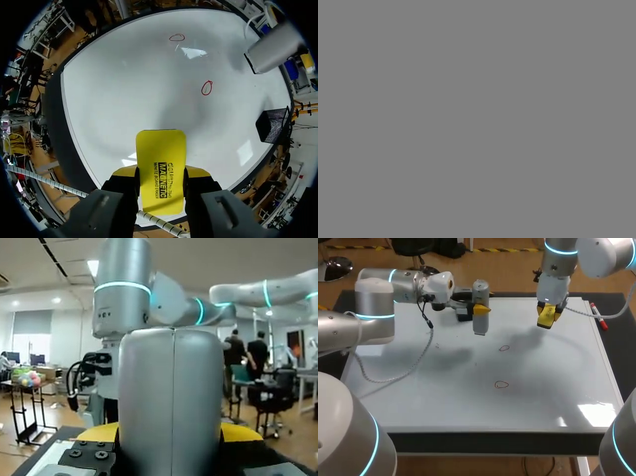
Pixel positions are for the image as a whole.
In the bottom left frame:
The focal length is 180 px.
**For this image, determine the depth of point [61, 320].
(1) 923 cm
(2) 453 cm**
(2)

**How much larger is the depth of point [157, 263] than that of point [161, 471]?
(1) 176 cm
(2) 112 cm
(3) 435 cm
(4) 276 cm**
(4)

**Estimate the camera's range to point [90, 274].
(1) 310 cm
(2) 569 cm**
(1)

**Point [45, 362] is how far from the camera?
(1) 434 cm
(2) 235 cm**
(1)

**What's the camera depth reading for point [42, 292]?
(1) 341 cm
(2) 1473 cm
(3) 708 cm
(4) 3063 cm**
(1)

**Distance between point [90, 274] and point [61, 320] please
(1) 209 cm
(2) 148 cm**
(1)

